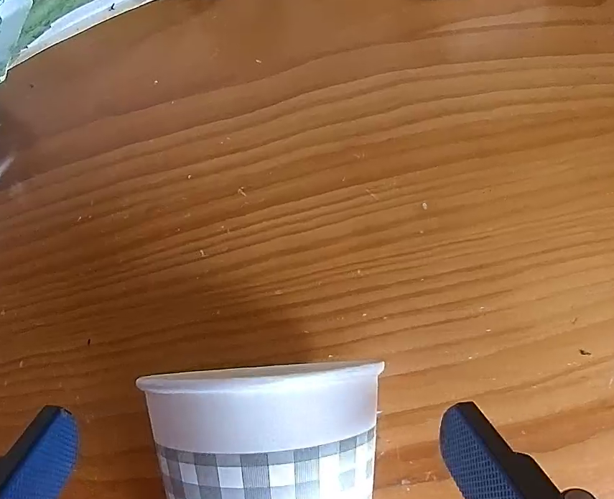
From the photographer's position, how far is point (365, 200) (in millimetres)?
176

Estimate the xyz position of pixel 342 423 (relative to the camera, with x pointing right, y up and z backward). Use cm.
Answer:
(0.9, -4.0, -9.6)

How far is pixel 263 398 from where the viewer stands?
0.090m

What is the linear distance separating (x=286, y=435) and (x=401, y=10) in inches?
8.36

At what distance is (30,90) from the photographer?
247 millimetres

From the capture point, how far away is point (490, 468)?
8.1cm

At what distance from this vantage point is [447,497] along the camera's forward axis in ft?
0.438

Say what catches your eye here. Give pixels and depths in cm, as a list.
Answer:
- wooden table [398,205]: 17.3 cm

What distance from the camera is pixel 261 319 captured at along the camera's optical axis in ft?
0.548

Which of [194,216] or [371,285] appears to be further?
[194,216]

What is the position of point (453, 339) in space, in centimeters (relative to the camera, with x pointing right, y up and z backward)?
(5.4, -3.2, -15.2)

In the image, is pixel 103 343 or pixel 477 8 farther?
pixel 477 8

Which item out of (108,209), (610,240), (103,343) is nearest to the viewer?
(610,240)

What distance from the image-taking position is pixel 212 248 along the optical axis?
0.592ft

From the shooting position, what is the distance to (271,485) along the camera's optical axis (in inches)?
3.51

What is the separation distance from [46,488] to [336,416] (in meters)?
0.071

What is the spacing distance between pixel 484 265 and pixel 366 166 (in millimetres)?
62

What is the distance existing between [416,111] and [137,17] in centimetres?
19.2
